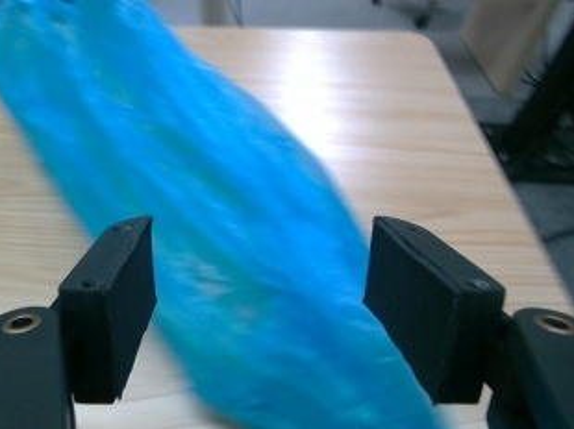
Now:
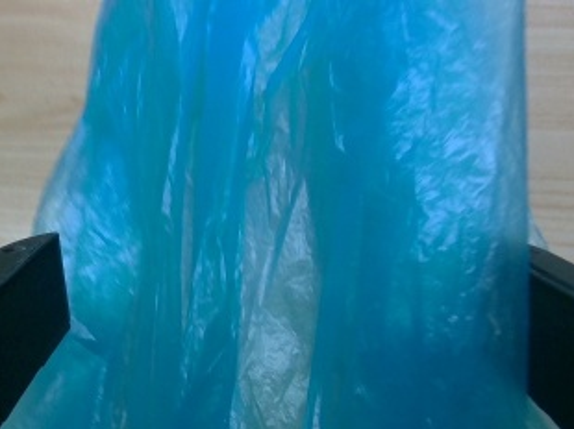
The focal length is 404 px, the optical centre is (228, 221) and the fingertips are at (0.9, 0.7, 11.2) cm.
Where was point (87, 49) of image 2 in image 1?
[21, 151]
